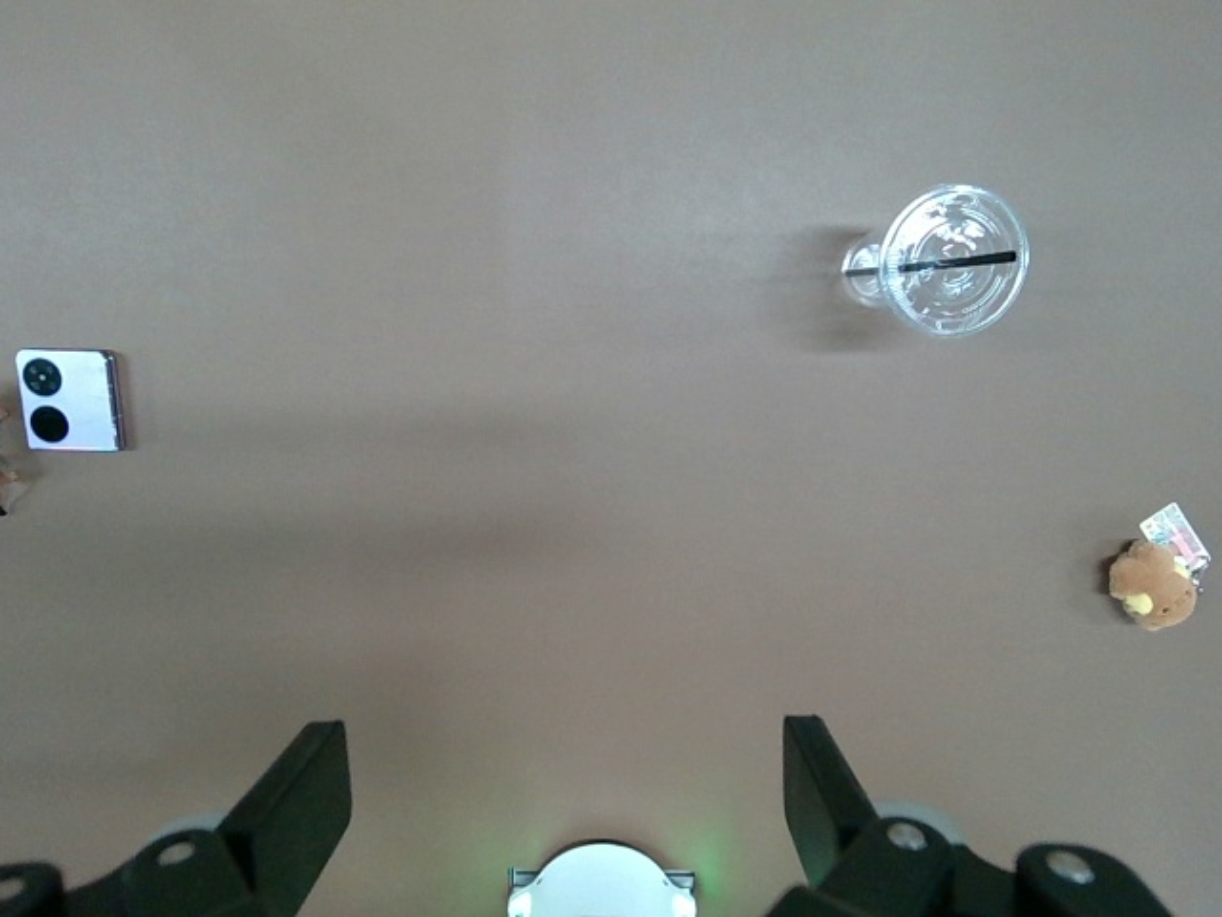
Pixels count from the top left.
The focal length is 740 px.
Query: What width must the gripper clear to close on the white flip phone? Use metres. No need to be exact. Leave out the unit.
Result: 0.08
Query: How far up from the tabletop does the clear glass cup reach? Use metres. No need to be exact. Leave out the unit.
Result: 0.17
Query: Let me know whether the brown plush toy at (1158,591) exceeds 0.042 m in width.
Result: yes
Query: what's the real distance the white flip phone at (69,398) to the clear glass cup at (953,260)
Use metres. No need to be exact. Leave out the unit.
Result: 0.70
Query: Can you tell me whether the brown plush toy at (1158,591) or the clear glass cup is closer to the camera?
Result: clear glass cup
